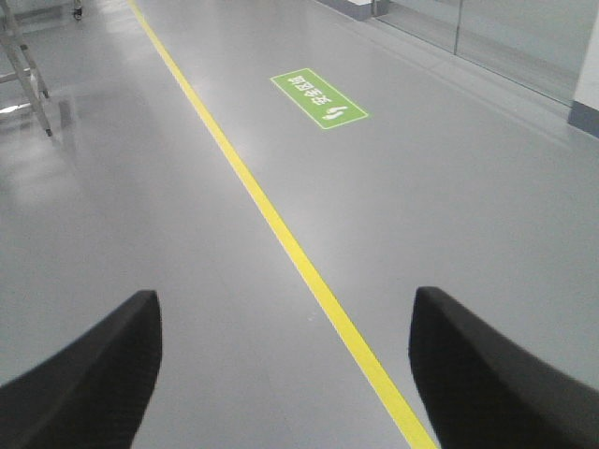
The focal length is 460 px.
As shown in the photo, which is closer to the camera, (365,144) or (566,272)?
(566,272)

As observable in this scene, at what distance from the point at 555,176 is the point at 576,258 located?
1.475ft

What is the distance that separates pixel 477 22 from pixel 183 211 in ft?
6.30

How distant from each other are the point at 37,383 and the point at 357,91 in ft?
8.43

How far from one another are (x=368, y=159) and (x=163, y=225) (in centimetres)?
89.8

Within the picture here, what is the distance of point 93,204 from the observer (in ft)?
6.34

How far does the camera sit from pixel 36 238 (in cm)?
178.9

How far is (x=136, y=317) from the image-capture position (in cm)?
10.1

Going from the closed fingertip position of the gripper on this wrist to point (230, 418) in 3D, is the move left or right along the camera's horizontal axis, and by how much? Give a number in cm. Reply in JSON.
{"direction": "left", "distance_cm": 14.5}

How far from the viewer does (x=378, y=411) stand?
3.722 ft

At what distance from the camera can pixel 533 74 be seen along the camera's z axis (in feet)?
7.67

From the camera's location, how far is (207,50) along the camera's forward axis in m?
3.25

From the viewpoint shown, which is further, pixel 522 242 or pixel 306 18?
pixel 306 18

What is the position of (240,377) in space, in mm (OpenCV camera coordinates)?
(-131, 462, 1240)

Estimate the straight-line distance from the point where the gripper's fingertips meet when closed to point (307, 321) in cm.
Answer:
127.9

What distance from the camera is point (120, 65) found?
10.353 feet

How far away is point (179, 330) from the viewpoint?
4.524 ft

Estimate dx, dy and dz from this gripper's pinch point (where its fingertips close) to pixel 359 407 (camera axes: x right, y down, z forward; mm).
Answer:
(173, 469, 1025)

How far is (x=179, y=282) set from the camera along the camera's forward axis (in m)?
1.53

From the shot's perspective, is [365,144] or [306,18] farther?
[306,18]

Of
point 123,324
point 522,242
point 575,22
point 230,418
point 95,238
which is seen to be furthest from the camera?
point 575,22

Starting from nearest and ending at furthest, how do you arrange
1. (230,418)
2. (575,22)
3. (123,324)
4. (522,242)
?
(123,324)
(230,418)
(522,242)
(575,22)

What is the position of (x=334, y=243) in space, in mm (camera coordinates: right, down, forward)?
(158, 136, 1608)

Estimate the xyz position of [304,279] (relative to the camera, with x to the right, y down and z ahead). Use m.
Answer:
(0.050, 0.241, 1.490)

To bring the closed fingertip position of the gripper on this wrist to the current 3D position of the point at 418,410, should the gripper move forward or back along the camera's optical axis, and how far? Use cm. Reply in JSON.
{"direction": "forward", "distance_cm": 100.7}

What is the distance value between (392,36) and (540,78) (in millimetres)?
1085

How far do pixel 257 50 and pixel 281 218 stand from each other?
5.906ft
